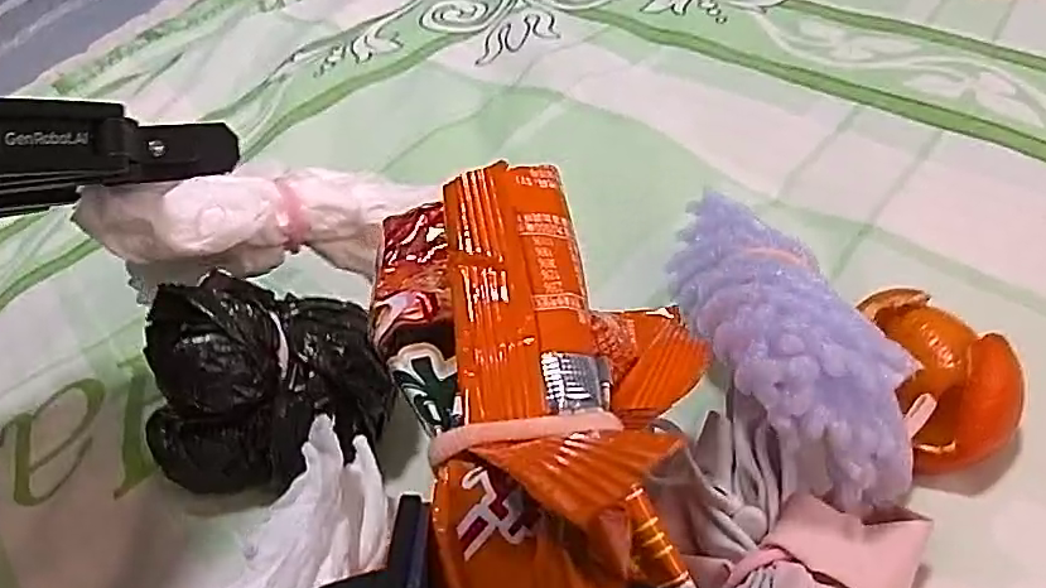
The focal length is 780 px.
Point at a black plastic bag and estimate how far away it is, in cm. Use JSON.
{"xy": [246, 367], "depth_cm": 21.5}
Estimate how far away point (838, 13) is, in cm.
41.5
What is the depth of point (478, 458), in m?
0.108
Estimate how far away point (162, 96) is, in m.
0.518
